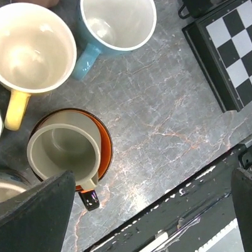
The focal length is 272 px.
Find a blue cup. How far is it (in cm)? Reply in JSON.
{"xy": [117, 18], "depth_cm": 34.0}
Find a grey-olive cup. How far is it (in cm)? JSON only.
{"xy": [64, 150], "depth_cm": 28.1}
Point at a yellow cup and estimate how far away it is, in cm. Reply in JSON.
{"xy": [28, 47], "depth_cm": 32.4}
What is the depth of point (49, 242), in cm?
11.3
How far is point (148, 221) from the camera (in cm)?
42.4
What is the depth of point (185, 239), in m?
0.453
